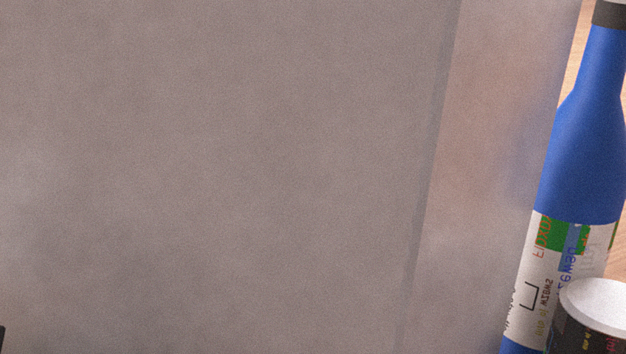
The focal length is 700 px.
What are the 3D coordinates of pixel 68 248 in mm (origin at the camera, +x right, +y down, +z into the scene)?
(-154, 45, 442)

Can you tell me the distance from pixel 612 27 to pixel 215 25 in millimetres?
285

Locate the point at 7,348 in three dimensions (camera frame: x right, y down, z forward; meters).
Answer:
(-0.226, 0.127, 0.522)

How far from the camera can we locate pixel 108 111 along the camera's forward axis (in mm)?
385

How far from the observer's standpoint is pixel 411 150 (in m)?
0.289

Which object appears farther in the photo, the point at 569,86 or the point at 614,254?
the point at 569,86

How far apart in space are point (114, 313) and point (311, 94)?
0.212m

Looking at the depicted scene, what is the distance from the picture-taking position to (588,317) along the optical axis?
1.520ft

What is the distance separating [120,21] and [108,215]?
0.380 ft

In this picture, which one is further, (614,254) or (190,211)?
(614,254)

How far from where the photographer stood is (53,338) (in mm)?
482

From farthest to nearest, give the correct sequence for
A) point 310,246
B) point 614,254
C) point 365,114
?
point 614,254
point 310,246
point 365,114

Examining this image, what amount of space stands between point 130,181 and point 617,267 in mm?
581

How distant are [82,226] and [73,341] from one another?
9.2 cm

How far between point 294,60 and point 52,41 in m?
0.164

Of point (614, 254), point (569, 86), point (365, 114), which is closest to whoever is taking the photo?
point (365, 114)

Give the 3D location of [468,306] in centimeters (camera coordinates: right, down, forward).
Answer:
(9.0, 7.5, 40.9)

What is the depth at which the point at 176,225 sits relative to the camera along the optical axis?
381 mm

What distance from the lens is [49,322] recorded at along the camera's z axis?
479 mm

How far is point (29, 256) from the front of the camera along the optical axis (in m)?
0.469

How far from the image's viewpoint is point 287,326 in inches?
14.03

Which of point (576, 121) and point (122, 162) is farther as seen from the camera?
point (576, 121)

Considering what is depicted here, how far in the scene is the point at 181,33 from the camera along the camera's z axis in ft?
1.114
